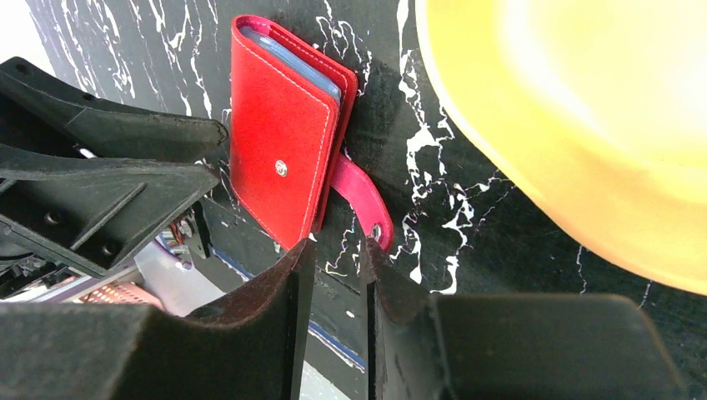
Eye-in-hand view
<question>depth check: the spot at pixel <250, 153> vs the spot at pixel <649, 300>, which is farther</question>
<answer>the spot at pixel <250, 153></answer>
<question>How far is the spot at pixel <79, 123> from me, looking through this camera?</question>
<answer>0.203 metres</answer>
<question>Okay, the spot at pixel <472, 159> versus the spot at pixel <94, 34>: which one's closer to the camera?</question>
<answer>the spot at pixel <472, 159></answer>
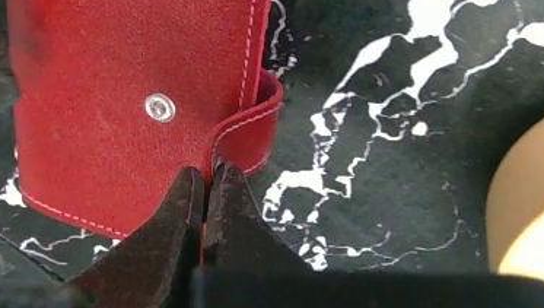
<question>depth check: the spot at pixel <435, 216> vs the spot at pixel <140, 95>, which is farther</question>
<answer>the spot at pixel <435, 216></answer>
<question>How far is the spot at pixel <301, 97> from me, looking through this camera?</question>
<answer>0.184 metres</answer>
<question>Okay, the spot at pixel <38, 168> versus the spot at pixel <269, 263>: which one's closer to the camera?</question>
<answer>the spot at pixel <269, 263></answer>
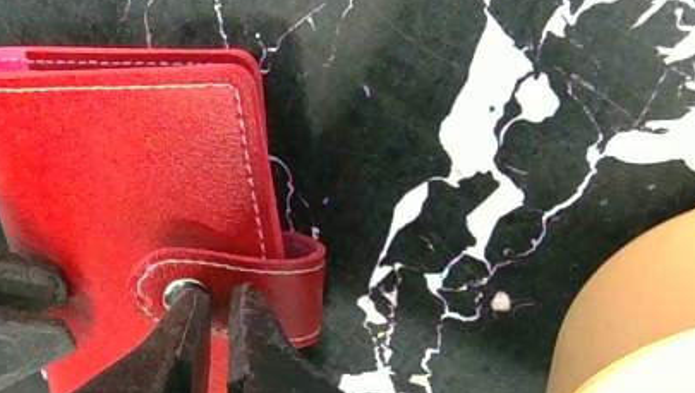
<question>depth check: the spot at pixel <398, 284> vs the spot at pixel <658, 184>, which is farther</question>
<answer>the spot at pixel <398, 284></answer>
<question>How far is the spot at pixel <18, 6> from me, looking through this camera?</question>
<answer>0.162 metres</answer>
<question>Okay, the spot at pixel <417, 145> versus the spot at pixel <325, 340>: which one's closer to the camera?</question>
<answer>the spot at pixel <417, 145></answer>
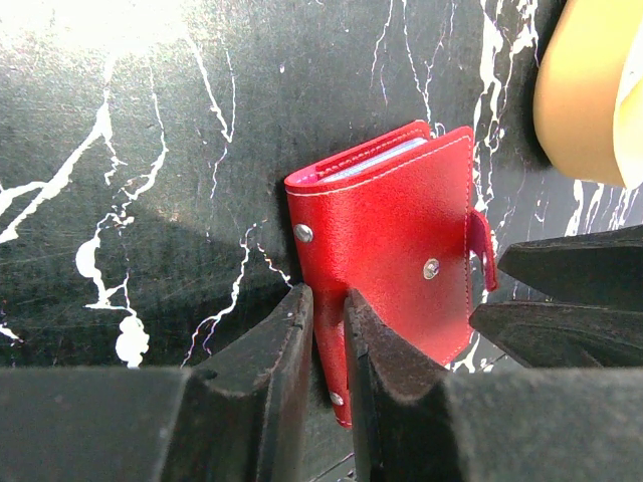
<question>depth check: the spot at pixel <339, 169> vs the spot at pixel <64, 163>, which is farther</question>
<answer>the spot at pixel <339, 169></answer>
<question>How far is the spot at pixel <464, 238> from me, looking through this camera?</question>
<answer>0.180 metres</answer>
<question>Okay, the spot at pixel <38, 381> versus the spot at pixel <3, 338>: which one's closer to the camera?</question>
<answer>the spot at pixel <38, 381></answer>
